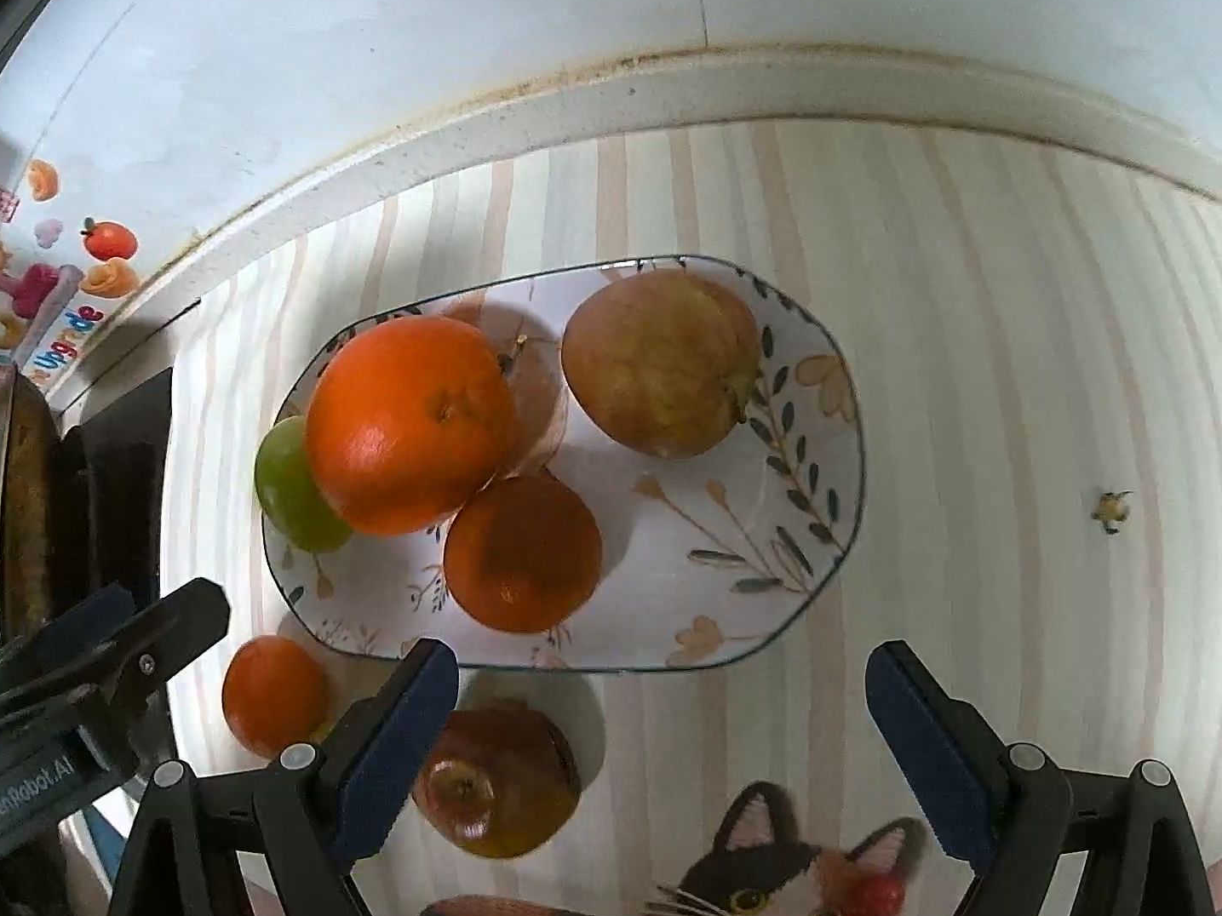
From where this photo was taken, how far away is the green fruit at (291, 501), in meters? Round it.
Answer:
0.18 m
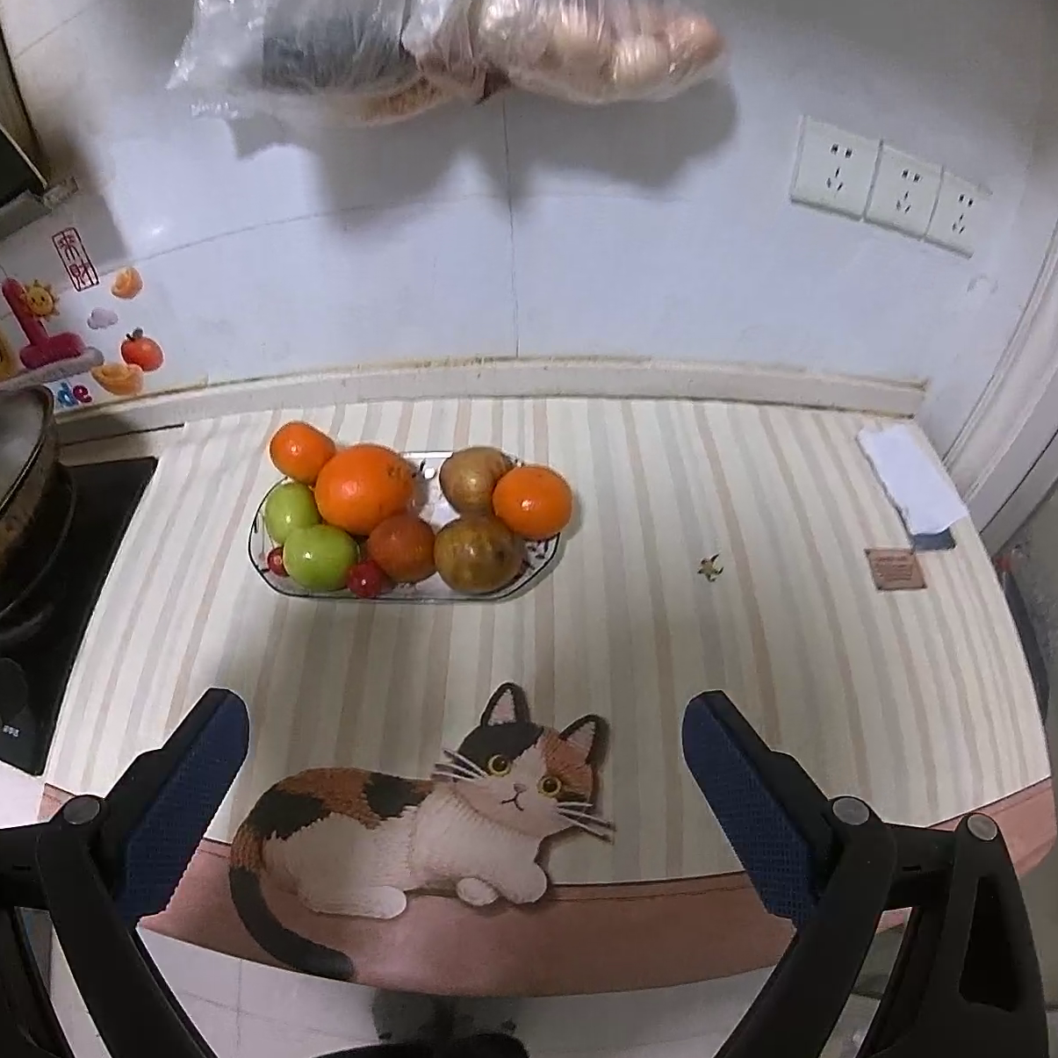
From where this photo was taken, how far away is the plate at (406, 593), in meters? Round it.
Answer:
0.44 m
